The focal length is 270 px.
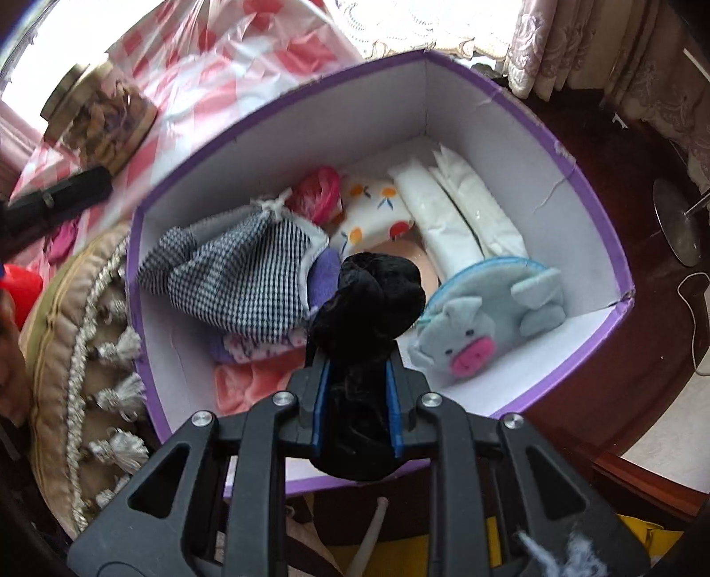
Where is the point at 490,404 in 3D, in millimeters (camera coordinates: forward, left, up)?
(118, -68, -66)

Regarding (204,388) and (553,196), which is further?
(204,388)

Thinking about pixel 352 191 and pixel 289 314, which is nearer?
pixel 289 314

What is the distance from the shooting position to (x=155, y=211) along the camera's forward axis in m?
0.191

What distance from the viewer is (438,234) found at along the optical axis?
204mm

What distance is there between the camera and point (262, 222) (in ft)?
0.644

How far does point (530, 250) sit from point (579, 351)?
11.3cm

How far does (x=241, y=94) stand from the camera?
195mm

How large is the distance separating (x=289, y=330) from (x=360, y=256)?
0.281ft

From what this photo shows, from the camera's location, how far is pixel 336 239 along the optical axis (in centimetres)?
22.0

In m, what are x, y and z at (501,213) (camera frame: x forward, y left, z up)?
(0.200, -0.118, 0.052)

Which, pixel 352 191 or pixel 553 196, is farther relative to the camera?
pixel 352 191

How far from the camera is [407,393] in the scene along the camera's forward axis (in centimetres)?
8.1

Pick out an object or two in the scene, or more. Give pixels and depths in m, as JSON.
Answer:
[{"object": "box", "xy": [466, 102], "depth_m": 0.174}, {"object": "grey felt pig", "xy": [488, 320], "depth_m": 0.169}, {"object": "black velvet cloth", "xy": [373, 293], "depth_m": 0.104}, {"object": "pink cloth", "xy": [249, 382], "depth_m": 0.200}]

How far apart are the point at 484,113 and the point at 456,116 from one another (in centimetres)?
3.6

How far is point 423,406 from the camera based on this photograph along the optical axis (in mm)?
73

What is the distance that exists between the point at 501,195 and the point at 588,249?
0.311ft

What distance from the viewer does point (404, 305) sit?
10.9 centimetres
